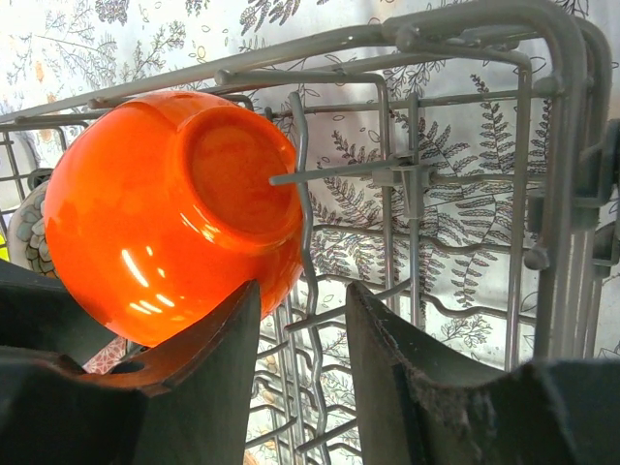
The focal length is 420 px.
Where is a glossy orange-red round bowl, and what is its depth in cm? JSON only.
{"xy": [170, 222], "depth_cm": 14.5}
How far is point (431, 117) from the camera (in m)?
0.18
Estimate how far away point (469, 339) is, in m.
0.19
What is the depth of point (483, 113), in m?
0.16
